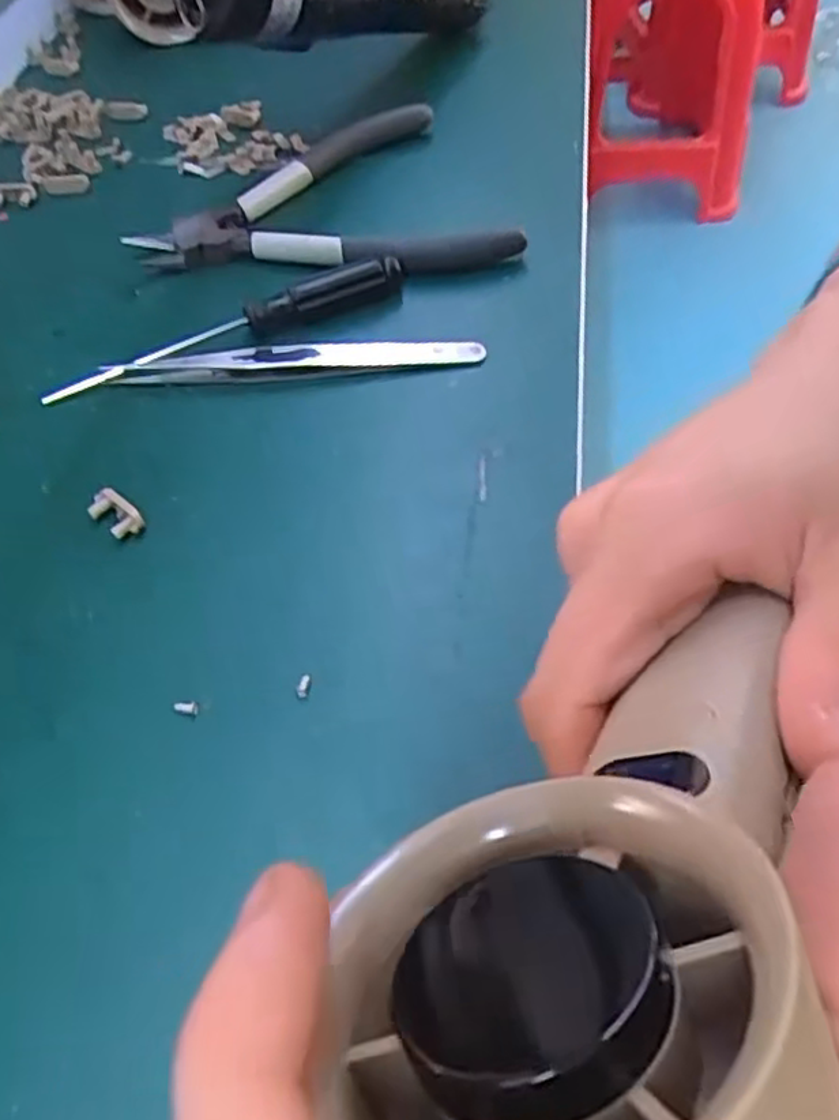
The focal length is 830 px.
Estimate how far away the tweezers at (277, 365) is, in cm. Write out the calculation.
Opposite edges: (119, 372), (486, 350)
Actual size parallel to the image plane ≈ 12.8 cm
Size in pixels = sqrt((486 - 119)^2 + (372 - 350)^2) = 368 px
Distance from the camera = focal length * actual size / size in pixels = 830 * 12.8 / 368 = 28.9 cm
